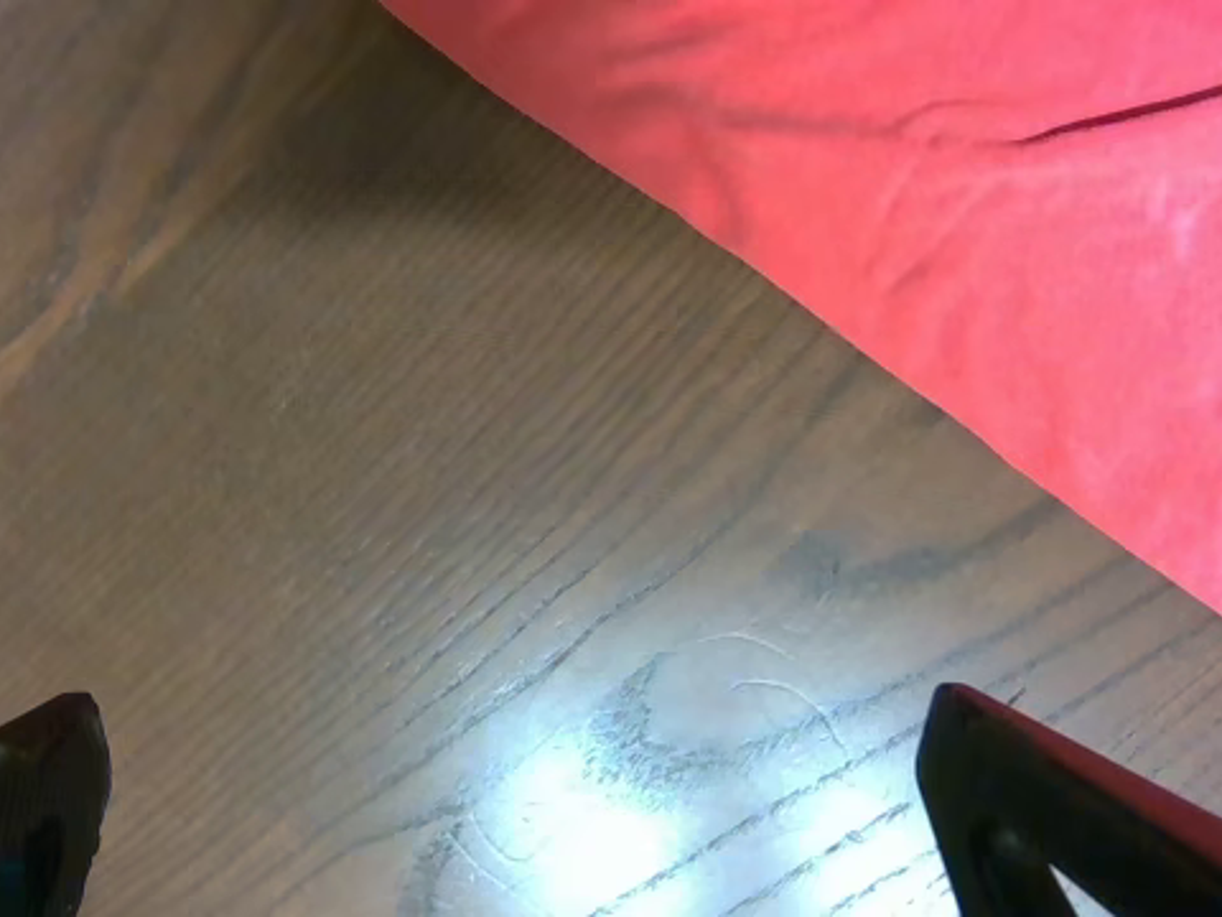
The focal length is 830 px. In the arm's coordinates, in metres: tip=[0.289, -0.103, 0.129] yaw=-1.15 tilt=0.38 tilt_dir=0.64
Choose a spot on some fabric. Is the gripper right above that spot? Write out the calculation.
Fabric: pixel (1014, 177)
Where the gripper would land: (551, 550)
Gap right in the picture ~ 0.118 m
Gap up in the picture ~ 0.100 m
Picture right, in the arm's axes = (cos(yaw), sin(yaw)) = (cos(-1.15), sin(-1.15)) = (0.408, -0.913)
Picture up, in the arm's axes = (-sin(yaw), cos(yaw)) = (0.913, 0.408)
Move = gap right * picture right + gap up * picture up = 0.118 * (0.408, -0.913) + 0.100 * (0.913, 0.408) = (0.139, -0.067) m
Goal = tip + move = (0.289, -0.103) + (0.139, -0.067) = (0.428, -0.170) m
Distance to move = sqrt(0.139**2 + (-0.067)**2) = 0.154 m
Lined up (within 0.02 m)? 0.154 >= 0.02, so no
